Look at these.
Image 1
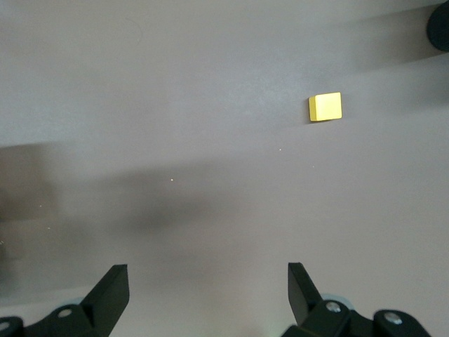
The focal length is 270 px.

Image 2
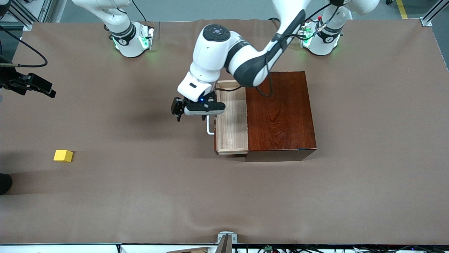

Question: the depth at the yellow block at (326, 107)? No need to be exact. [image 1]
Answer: 0.53 m

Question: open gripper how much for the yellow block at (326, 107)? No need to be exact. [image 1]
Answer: 0.06 m

